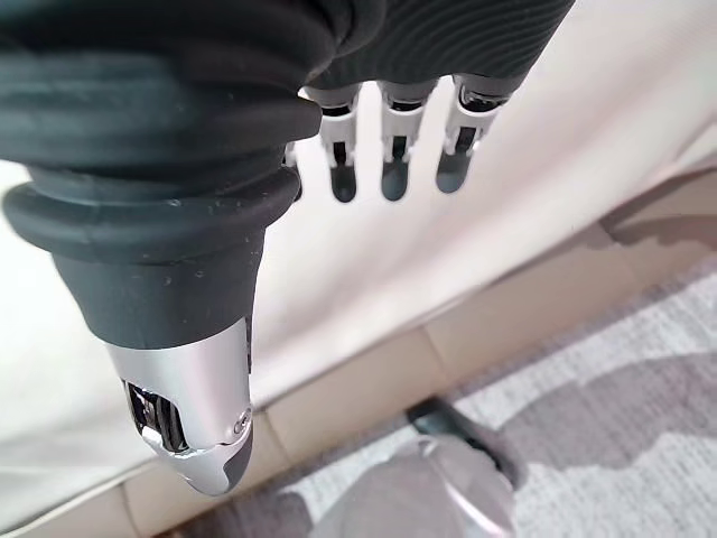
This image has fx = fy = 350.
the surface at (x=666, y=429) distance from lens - 53.6 centimetres.
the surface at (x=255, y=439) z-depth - 39.8 centimetres.
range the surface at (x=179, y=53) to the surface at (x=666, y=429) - 75.5 centimetres.
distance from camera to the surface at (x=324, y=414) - 39.1 centimetres.
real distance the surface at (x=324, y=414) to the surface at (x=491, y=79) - 35.5 centimetres.
